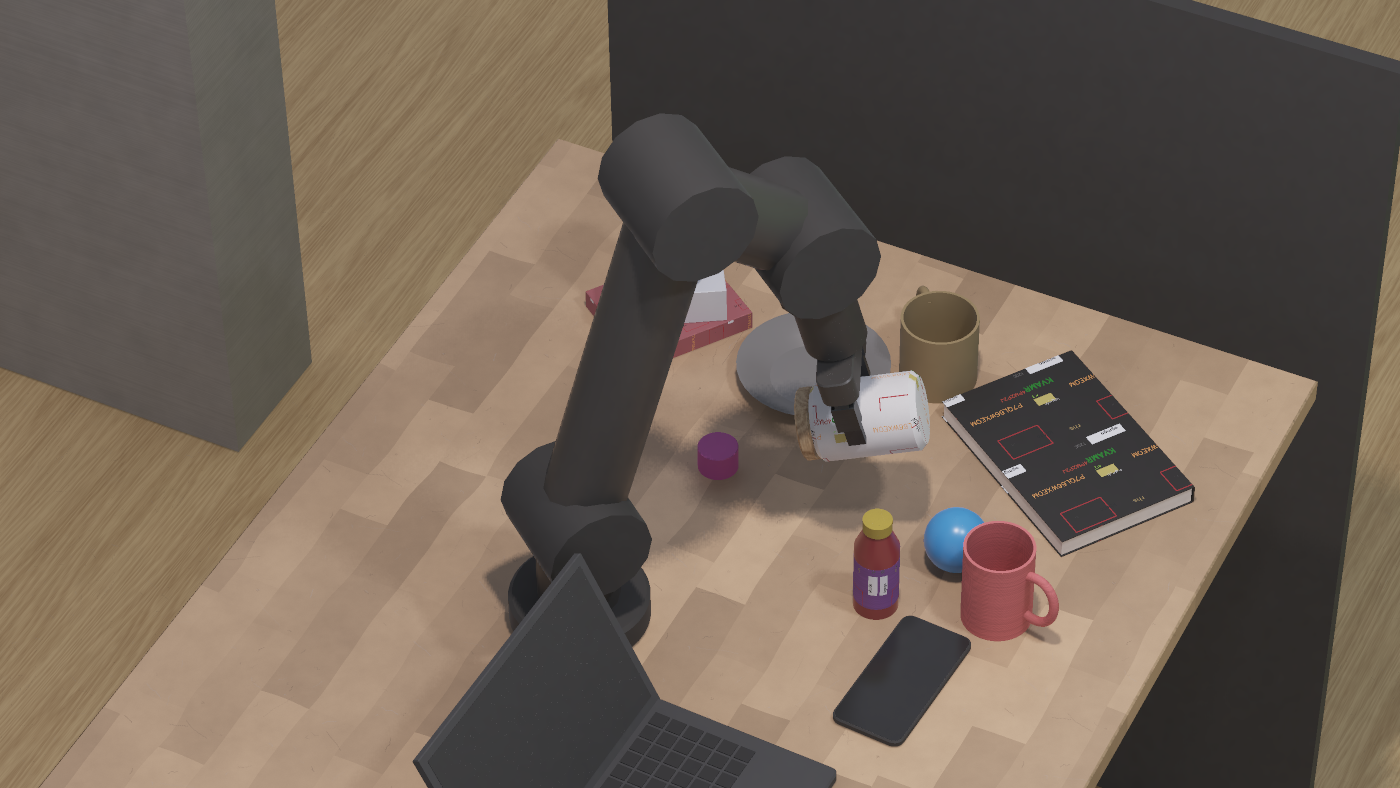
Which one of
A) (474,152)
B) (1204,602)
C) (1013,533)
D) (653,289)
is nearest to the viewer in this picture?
(653,289)

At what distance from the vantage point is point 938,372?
176.49 inches

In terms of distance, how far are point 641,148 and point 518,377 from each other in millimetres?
643

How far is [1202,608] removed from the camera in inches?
199.37

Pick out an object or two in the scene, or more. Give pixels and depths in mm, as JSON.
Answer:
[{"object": "book", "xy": [1067, 453], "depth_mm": 4426}, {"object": "cylinder", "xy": [718, 456], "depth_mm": 4419}]

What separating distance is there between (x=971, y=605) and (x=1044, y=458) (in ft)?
0.790

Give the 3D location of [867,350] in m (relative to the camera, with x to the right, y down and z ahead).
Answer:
(0.179, -0.046, 4.555)

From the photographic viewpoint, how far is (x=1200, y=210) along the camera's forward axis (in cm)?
465.7

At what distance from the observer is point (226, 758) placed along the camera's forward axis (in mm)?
4167

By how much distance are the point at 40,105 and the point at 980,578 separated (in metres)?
1.820

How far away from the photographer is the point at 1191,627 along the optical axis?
5.094 m

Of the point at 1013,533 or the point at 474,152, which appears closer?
the point at 1013,533

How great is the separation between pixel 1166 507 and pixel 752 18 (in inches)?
31.01

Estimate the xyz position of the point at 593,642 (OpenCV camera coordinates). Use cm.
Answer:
(-10.3, 24.0, 412.6)

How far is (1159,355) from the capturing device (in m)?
4.564

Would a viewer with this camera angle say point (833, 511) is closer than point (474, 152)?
Yes

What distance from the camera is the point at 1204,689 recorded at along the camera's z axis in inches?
202.94

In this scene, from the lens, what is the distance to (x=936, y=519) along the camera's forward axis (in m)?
4.308
